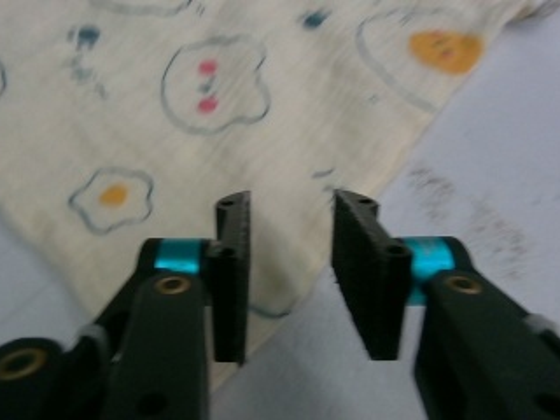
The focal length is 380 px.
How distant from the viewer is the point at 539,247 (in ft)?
0.468

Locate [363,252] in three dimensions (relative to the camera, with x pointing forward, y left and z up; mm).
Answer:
(82, -18, -9)

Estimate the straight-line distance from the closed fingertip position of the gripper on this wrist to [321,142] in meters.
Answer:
0.057

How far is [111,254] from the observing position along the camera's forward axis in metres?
0.122

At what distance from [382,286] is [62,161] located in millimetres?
123

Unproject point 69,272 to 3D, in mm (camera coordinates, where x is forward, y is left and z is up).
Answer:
(117, 68, -20)

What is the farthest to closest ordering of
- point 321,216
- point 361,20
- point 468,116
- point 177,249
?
point 361,20
point 468,116
point 321,216
point 177,249

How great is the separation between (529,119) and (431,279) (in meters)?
0.143

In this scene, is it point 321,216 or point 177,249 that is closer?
point 177,249

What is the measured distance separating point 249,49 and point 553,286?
15.5 centimetres

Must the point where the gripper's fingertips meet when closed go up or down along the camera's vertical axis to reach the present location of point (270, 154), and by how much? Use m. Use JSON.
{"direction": "up", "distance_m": 0.028}

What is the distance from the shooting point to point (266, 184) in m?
0.142

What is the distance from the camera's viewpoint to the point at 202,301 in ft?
0.205

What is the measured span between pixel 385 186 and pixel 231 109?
7.0 centimetres

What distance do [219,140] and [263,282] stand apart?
0.061 m

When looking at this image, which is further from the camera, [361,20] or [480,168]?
[361,20]

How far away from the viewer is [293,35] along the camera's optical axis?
0.188 meters

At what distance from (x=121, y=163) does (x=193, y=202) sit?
33 mm

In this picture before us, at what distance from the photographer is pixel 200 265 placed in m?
0.076

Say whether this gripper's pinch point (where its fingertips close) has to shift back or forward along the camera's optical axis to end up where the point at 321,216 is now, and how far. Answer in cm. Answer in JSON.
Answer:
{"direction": "forward", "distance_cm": 2.5}

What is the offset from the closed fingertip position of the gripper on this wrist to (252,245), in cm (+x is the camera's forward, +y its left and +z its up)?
(1.7, 1.0, -0.6)

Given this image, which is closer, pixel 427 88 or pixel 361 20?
pixel 427 88

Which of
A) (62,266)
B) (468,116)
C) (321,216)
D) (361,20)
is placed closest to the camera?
(62,266)

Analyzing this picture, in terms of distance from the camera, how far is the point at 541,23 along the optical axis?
0.214m

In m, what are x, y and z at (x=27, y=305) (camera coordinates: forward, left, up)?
(0.111, 0.077, -0.029)

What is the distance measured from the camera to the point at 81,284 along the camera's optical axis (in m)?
0.116

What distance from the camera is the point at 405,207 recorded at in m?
0.144
